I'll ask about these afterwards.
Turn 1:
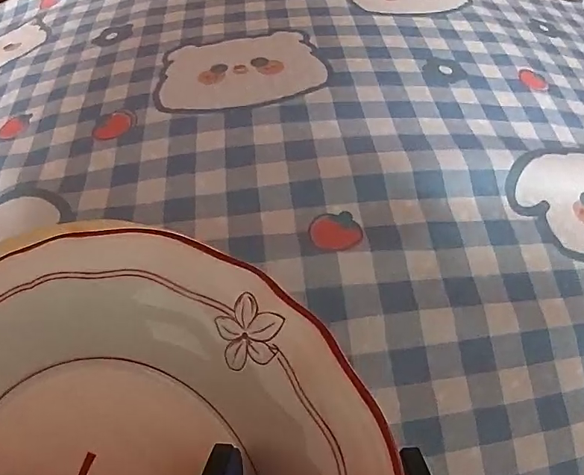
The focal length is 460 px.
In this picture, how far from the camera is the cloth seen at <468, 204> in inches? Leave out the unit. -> 8.1
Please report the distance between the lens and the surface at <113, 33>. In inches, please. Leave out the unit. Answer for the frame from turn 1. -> 11.7
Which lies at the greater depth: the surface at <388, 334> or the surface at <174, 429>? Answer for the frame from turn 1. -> surface at <388, 334>
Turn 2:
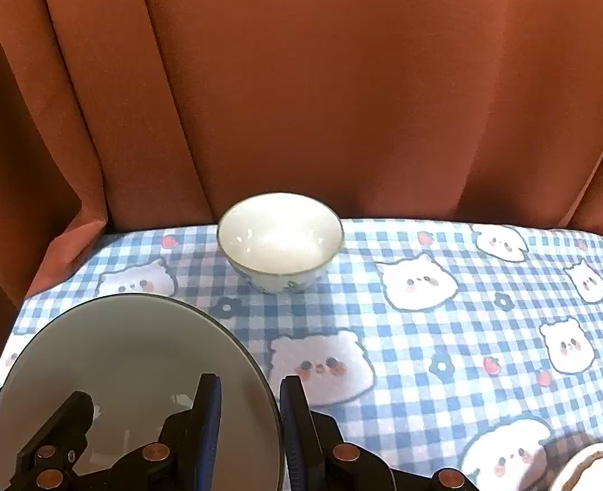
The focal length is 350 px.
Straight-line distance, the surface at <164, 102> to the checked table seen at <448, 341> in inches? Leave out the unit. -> 14.7
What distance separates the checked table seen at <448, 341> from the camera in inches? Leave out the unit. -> 13.0
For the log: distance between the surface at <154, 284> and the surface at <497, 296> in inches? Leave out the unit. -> 16.4
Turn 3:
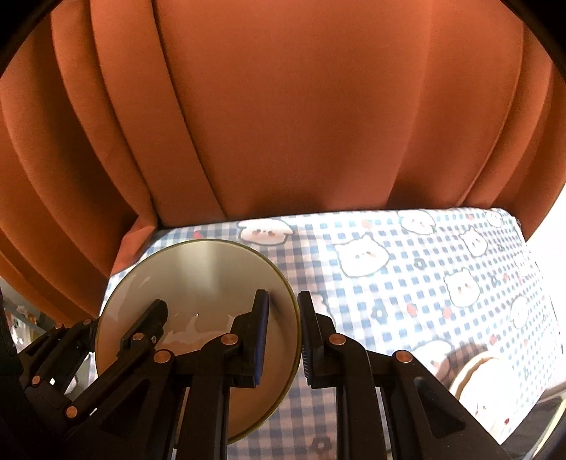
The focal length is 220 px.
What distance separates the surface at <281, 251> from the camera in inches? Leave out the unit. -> 14.8
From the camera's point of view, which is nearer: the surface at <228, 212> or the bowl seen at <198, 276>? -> bowl seen at <198, 276>
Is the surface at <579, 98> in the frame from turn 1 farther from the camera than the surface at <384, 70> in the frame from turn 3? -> Yes
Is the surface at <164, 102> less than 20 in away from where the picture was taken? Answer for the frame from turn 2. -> Yes
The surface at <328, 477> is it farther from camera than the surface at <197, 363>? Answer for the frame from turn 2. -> No
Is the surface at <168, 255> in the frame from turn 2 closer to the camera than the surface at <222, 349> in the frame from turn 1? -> No
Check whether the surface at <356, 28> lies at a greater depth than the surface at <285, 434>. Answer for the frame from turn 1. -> Yes
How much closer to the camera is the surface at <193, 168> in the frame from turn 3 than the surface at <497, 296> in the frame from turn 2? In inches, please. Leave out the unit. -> 3.2
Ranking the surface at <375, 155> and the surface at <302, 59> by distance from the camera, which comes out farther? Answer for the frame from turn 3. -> surface at <375, 155>
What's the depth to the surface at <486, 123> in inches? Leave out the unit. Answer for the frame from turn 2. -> 14.3
